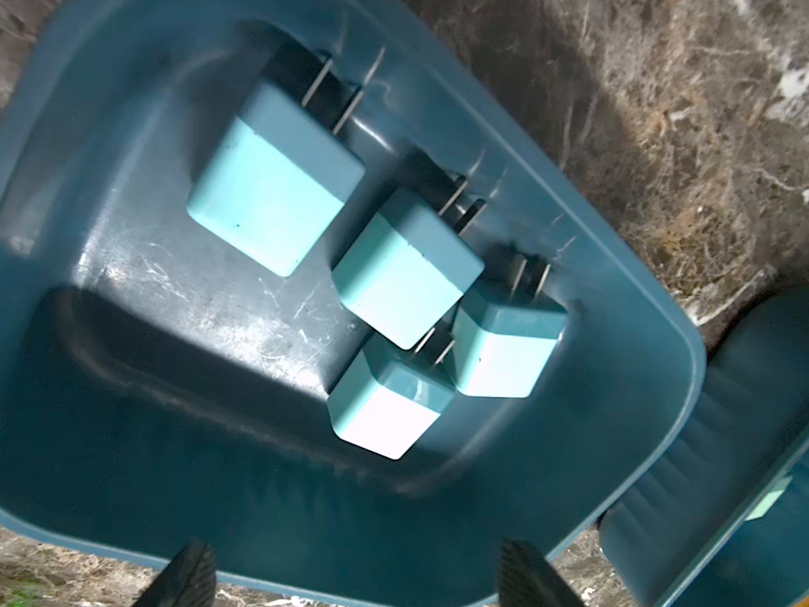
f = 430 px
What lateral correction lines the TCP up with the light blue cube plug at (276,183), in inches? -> The off-center distance of the light blue cube plug at (276,183) from the gripper centerline is 0.9in left.
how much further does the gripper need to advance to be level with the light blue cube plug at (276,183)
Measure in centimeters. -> Looking down the gripper's axis, the fingertips are behind the light blue cube plug at (276,183) by 7.3cm.
